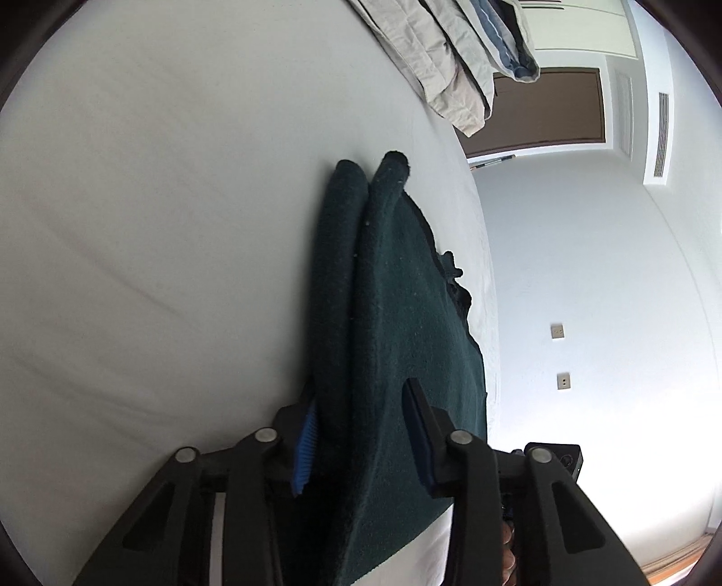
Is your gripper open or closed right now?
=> It's open.
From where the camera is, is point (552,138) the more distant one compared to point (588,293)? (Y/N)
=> Y
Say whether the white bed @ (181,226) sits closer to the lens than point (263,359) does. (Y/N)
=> Y
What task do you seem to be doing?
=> Folding or handling a garment.
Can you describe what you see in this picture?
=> Two dark gripper fingers are at a dark green piece of fabric lying on a white, sheet-like surface, with more folded cloth at the top and a white-walled room with a brown door in the background.
